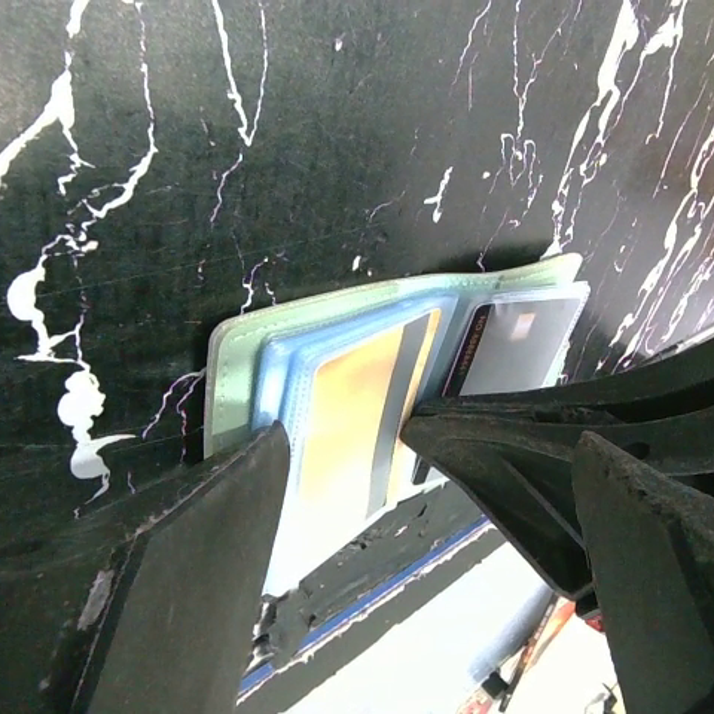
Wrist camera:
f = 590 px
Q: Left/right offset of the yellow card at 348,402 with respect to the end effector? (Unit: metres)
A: left by 0.022
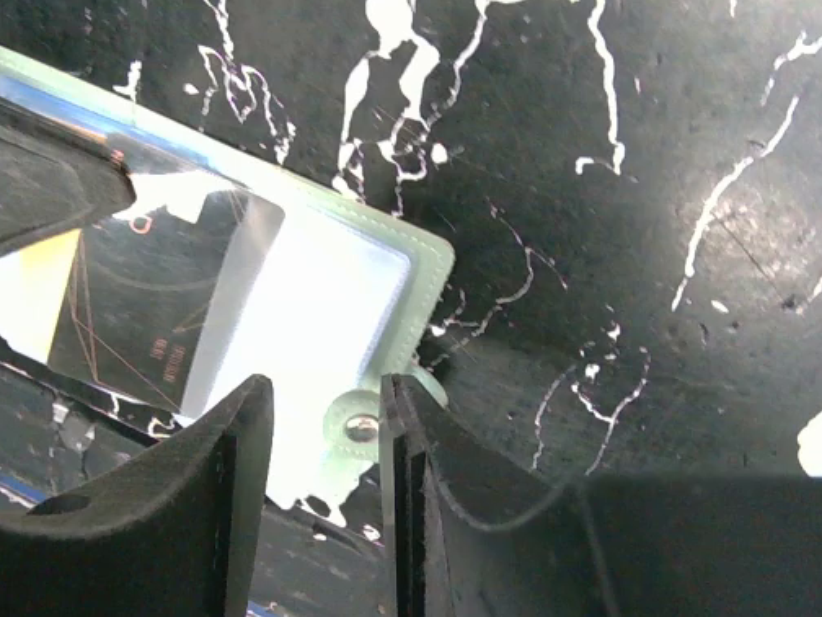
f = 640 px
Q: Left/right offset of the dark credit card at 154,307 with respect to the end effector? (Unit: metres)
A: left by 0.057
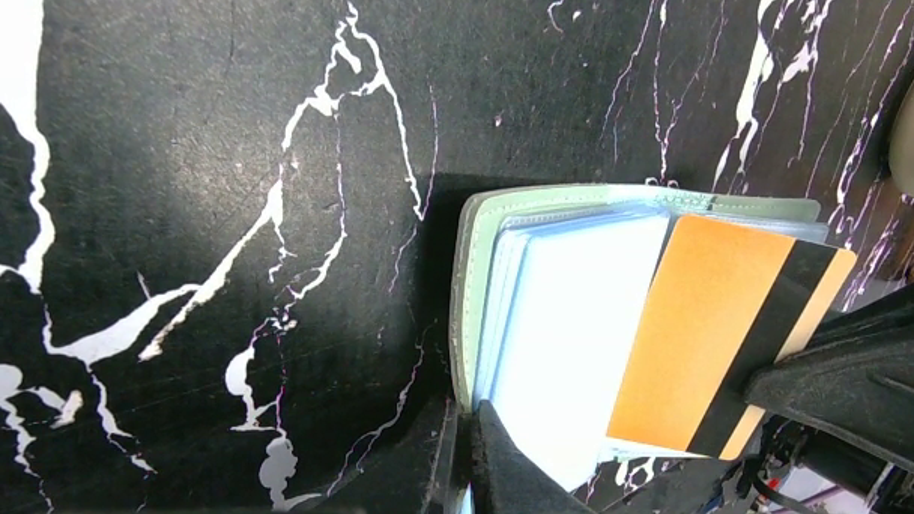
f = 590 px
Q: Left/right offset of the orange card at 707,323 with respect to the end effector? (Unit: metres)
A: right by 0.075
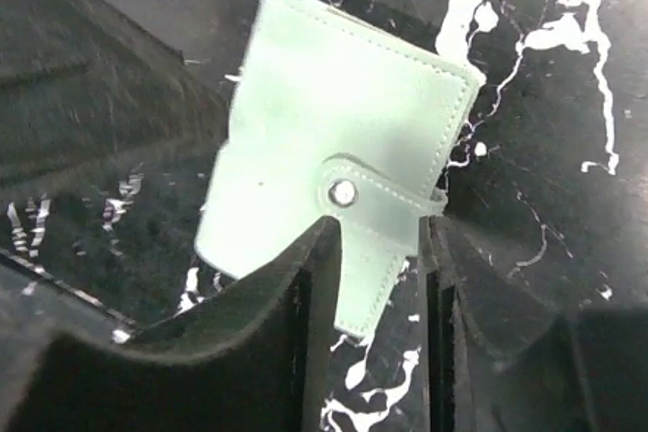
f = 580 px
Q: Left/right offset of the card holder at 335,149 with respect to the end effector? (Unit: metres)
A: left by 0.015
